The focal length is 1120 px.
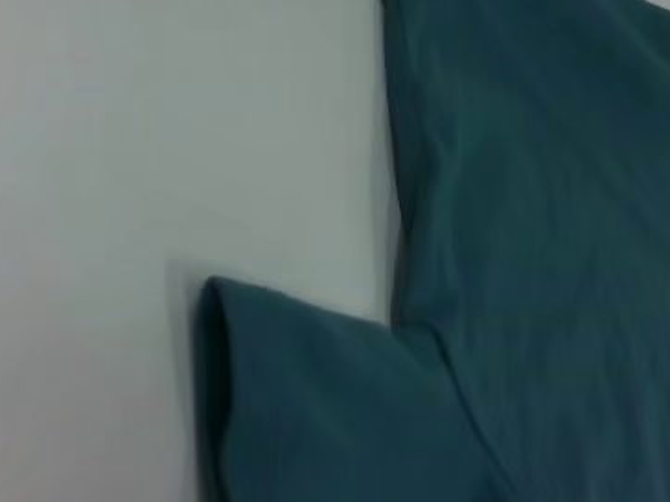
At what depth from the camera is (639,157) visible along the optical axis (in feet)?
1.75

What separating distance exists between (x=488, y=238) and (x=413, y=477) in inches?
4.25

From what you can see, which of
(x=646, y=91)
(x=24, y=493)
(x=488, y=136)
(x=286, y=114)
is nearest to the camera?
(x=24, y=493)

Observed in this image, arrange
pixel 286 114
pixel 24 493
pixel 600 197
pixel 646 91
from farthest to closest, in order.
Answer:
1. pixel 646 91
2. pixel 600 197
3. pixel 286 114
4. pixel 24 493

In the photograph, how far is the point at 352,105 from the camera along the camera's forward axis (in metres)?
0.32

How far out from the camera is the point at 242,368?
22.3 cm

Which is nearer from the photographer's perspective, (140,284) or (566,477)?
(140,284)

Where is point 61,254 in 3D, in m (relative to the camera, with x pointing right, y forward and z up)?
(-0.048, 0.195, -0.001)

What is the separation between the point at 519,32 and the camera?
463mm

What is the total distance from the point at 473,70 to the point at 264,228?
0.547 feet

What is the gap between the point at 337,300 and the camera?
26.7 cm

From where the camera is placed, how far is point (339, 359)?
0.824ft

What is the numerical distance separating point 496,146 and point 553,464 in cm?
11.8

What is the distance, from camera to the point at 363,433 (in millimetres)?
249

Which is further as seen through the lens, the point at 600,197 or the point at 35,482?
the point at 600,197

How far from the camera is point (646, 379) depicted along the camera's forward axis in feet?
1.35

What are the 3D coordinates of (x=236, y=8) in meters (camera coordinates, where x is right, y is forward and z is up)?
(-0.025, 0.284, 0.062)

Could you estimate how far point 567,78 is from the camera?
1.629ft

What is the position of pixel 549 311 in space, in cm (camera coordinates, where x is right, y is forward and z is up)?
(6.8, 36.2, -1.9)

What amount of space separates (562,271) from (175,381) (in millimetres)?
211

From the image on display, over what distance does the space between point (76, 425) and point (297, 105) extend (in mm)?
130

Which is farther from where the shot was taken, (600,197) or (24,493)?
(600,197)

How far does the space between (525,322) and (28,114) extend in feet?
0.61
